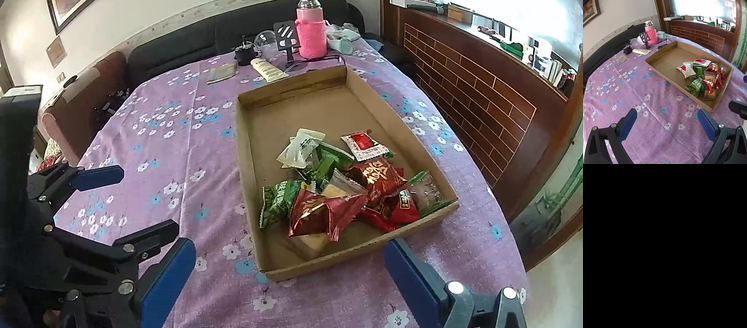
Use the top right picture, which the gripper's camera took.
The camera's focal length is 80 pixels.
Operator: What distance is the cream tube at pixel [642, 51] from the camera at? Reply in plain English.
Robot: Roughly 45cm.
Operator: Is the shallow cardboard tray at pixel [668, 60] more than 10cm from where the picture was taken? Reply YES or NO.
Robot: YES.
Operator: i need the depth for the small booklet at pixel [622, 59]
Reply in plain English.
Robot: Somewhere near 47cm.
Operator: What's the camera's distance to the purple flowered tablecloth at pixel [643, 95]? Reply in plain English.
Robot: That's 26cm.
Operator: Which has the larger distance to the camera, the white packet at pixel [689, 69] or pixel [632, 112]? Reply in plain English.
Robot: The more distant is the white packet at pixel [689, 69].
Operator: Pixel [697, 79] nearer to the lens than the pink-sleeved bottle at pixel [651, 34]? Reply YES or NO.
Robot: YES.
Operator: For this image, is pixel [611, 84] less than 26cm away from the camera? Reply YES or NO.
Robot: NO.
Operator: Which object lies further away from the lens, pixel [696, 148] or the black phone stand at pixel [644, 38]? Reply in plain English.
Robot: The black phone stand at pixel [644, 38] is more distant.
